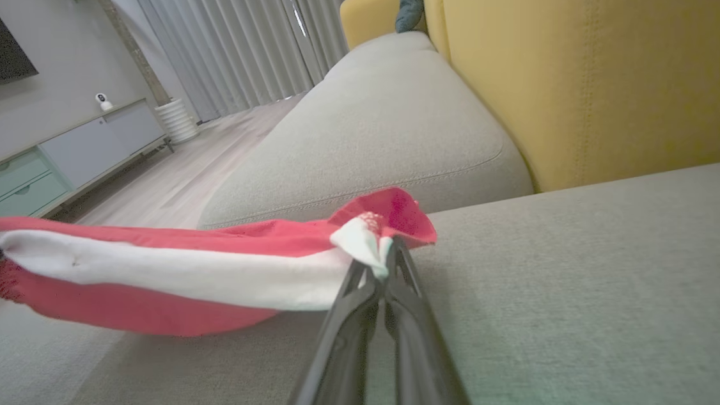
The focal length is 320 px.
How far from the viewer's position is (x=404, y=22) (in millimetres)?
2049

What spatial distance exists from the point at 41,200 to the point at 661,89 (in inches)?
105.51

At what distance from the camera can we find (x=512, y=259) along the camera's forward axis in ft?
0.66

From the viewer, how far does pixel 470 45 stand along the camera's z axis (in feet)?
2.70

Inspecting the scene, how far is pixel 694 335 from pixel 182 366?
0.935 ft

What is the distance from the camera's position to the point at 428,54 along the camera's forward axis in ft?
3.93

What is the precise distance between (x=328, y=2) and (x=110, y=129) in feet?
7.47

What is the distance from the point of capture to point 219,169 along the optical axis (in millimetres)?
2063

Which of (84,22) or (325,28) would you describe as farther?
(325,28)

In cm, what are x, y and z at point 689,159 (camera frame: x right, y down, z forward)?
(36.8, -4.9, 32.2)

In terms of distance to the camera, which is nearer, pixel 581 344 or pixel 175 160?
pixel 581 344

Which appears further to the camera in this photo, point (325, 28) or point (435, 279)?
point (325, 28)

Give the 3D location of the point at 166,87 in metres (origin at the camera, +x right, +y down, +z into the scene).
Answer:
(-2.015, -1.192, 3.441)

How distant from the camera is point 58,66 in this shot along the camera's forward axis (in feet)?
7.94

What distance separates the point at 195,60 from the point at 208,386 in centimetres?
412.9

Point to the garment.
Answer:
[160,274]

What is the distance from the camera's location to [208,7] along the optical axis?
3.31 metres

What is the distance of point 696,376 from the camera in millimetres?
111
